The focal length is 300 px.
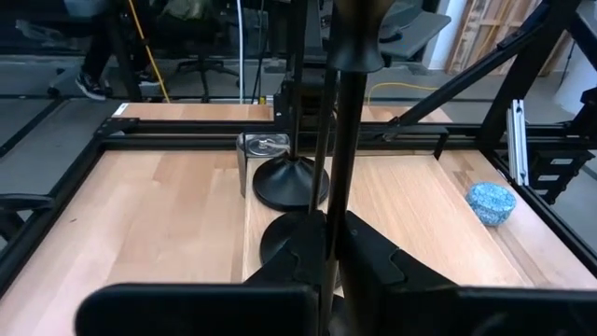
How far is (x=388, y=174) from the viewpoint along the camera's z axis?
300 millimetres

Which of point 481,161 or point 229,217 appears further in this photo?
point 481,161

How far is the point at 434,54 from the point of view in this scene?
3.278 m

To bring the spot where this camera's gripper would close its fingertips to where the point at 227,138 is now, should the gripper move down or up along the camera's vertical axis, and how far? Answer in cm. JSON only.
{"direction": "up", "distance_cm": 8.2}

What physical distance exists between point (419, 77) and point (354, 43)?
141.58 inches

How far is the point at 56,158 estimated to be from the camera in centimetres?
188.6

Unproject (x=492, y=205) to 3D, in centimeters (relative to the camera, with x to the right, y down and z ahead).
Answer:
(27.7, 5.0, 43.4)

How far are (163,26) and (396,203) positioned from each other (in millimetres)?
2564

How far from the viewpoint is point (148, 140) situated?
1.801 feet

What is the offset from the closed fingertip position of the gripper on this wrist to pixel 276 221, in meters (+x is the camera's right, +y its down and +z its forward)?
(-0.030, 0.021, 0.132)

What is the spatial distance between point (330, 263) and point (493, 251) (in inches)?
7.84

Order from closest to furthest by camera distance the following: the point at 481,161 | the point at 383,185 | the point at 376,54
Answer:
the point at 376,54 → the point at 383,185 → the point at 481,161

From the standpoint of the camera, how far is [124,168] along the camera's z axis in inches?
19.89

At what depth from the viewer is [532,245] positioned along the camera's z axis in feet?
1.413

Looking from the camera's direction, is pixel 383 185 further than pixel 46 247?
No

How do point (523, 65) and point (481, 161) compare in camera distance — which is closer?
point (523, 65)

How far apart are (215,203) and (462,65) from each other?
359.7 cm

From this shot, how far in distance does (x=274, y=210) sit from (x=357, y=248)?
0.186m

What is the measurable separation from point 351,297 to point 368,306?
0.047 feet

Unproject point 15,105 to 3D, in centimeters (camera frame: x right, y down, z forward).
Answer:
(-225.1, -51.6, 235.4)

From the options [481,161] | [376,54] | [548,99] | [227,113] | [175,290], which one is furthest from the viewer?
[548,99]

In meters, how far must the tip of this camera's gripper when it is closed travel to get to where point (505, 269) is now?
0.187

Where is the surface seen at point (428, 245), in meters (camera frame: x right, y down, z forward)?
(0.100, 0.058, 0.236)

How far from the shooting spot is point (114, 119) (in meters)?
0.582

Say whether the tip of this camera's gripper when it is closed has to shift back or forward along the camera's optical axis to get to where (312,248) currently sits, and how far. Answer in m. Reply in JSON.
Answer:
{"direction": "back", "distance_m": 0.036}

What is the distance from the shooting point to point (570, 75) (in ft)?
8.702

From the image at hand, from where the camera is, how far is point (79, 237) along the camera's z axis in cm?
39.4
